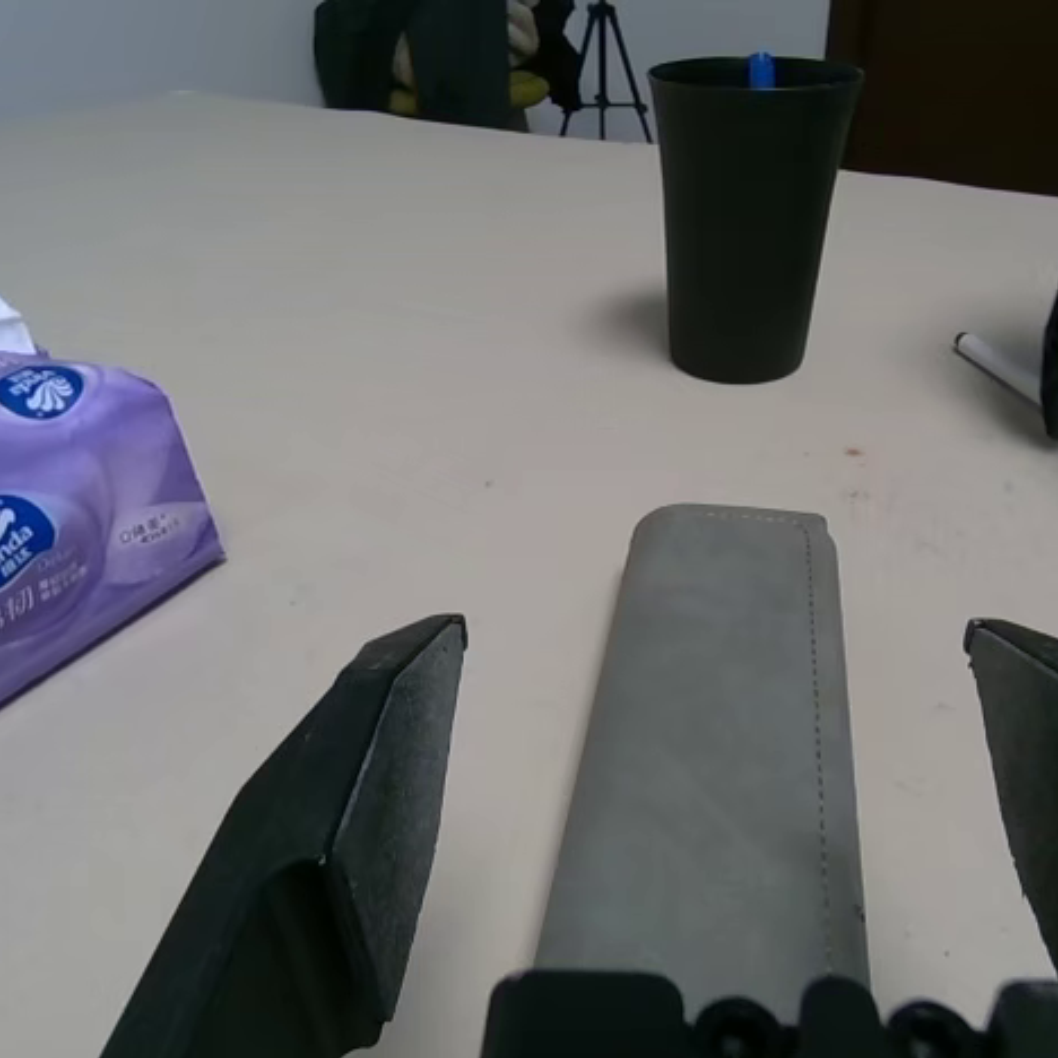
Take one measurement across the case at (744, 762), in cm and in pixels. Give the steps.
True size: about 5.7 cm
Edge pixels: (579, 762), (853, 762)
Apparent size = 853 - 579 = 274 px
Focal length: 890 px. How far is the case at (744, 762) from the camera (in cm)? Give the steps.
Distance from the camera = focal length * true size / apparent size = 890 * 5.7 / 274 = 18.5 cm
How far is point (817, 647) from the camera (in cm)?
21.0
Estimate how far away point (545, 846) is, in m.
0.190
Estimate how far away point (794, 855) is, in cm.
16.1
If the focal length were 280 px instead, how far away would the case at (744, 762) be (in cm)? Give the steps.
Distance from the camera = focal length * true size / apparent size = 280 * 5.7 / 274 = 5.8 cm
